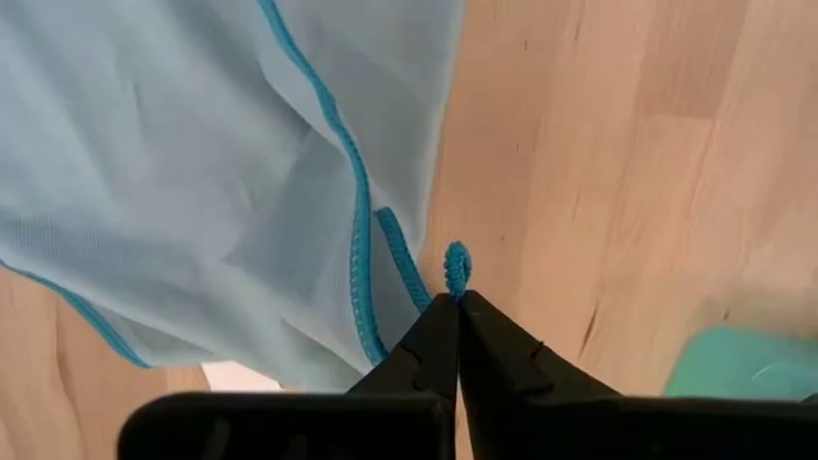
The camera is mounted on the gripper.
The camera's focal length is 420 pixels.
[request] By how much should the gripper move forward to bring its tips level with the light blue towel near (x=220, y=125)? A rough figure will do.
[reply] 10 cm
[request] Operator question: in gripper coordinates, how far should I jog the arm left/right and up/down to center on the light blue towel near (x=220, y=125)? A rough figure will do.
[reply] left 10 cm / up 4 cm
